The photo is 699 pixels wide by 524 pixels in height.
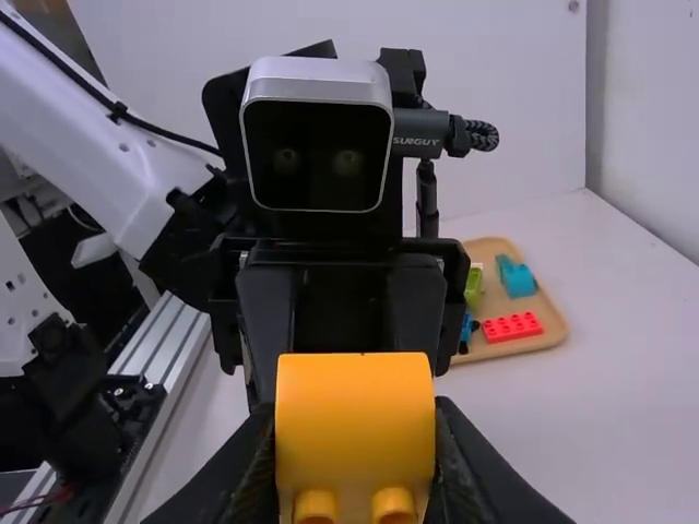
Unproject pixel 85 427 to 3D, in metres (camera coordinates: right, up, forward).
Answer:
(-0.244, -0.148, 0.390)

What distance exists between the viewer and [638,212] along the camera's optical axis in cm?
69.1

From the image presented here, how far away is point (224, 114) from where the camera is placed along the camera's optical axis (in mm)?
210

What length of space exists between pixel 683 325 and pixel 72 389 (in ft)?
2.002

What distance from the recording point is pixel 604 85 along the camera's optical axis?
2.341ft

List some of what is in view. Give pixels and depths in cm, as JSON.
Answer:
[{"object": "block", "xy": [356, 419], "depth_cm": 8.3}]

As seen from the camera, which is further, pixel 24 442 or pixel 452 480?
pixel 24 442

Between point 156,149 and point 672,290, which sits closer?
point 156,149

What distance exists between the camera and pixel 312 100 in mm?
113

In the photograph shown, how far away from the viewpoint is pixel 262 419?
0.266 ft

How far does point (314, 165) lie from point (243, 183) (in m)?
0.102

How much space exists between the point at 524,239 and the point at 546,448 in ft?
1.281

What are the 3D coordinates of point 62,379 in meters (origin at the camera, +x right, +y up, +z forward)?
(-0.242, -0.095, 0.357)

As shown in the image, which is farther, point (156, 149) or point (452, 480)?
point (156, 149)

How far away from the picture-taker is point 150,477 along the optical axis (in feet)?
1.479

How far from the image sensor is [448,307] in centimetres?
17.1

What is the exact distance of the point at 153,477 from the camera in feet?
1.479

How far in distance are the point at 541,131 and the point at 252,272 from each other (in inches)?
29.58
